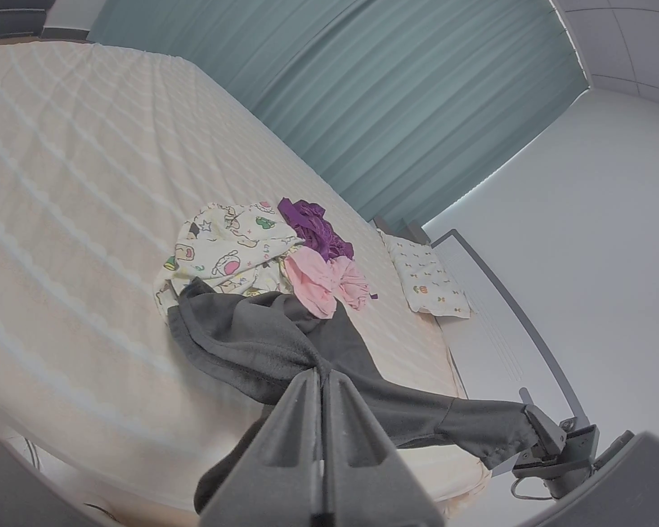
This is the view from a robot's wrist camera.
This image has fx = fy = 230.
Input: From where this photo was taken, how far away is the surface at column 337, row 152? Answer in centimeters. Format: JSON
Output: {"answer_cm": 158.6}
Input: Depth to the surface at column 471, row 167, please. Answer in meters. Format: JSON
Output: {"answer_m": 1.659}
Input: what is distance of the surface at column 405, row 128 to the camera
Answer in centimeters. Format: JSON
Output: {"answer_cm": 148.5}
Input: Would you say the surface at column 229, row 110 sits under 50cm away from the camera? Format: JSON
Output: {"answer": false}
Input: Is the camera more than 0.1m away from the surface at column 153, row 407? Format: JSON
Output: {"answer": true}
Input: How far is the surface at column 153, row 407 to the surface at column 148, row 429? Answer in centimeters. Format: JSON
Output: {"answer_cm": 2.5}
